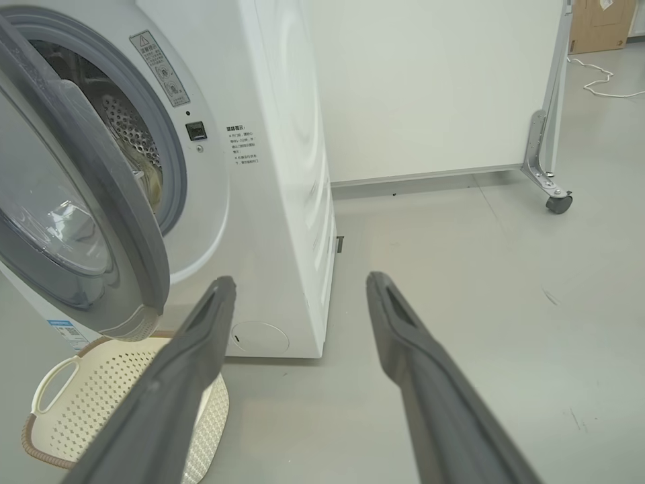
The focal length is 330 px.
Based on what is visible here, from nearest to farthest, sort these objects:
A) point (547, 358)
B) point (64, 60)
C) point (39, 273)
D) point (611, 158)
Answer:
1. point (64, 60)
2. point (39, 273)
3. point (547, 358)
4. point (611, 158)

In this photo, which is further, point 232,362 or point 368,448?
point 232,362

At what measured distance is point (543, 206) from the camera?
39.16 inches

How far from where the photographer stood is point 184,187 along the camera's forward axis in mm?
448

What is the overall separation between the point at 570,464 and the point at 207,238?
2.005 feet

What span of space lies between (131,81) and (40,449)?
0.552 m

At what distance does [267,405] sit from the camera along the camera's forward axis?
0.602 meters

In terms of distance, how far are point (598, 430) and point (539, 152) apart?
81.4 cm

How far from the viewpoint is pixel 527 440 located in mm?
506

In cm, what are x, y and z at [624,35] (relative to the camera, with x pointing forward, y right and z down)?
(232.5, 209.7, -143.5)

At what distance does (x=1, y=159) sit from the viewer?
448mm

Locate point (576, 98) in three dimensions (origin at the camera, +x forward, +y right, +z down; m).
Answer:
(1.694, 1.260, -0.713)

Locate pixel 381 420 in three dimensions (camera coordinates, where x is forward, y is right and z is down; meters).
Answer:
(0.557, 0.096, 0.294)

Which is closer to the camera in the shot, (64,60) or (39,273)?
(64,60)

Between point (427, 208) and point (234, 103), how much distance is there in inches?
32.59

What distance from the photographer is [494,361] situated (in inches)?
24.35

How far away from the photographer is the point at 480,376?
1.964 feet

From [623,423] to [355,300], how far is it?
484 millimetres

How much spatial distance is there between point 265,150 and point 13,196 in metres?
0.428

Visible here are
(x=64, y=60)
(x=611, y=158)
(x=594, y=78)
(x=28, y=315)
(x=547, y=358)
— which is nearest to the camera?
(x=64, y=60)

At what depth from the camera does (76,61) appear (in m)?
0.370

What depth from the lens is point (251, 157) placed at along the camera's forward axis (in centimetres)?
39.4
